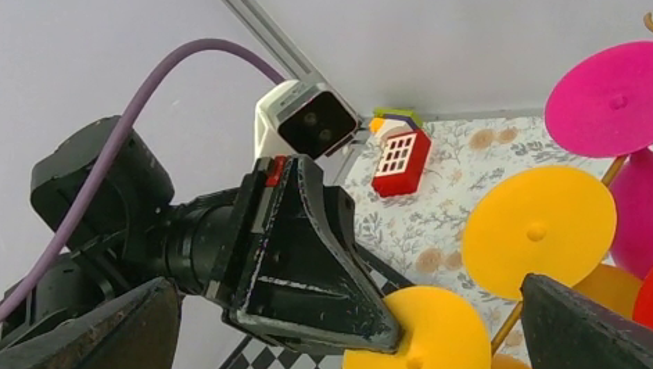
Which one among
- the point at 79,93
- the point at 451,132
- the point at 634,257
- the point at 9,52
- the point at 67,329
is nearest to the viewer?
the point at 67,329

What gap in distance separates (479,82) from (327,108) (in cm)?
53.8

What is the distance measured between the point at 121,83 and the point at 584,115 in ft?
2.300

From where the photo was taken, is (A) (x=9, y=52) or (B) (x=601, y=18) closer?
(B) (x=601, y=18)

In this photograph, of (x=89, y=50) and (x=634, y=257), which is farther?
(x=89, y=50)

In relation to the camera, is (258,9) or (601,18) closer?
(601,18)

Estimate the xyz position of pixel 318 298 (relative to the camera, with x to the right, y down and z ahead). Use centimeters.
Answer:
(-0.4, 5.6, 29.3)

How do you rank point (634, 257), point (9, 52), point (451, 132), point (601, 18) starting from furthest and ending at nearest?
1. point (451, 132)
2. point (9, 52)
3. point (601, 18)
4. point (634, 257)

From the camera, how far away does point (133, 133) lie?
1.136ft

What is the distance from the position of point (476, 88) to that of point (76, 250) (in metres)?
0.656

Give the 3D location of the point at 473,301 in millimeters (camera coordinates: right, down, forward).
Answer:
(174, 139, 696)

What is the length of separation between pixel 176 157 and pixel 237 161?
107mm

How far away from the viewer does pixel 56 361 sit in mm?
92

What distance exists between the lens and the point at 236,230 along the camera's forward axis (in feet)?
1.051

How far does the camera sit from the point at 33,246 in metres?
0.794

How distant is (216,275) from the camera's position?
312mm

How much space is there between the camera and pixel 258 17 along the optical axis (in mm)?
971

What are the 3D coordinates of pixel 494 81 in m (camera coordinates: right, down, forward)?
(0.234, -0.143, 0.834)

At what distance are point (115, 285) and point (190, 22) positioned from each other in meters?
0.643

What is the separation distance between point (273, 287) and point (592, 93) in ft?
0.639

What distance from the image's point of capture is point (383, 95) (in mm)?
1010

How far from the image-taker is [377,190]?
908 millimetres

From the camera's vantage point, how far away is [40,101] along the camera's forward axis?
0.794 meters
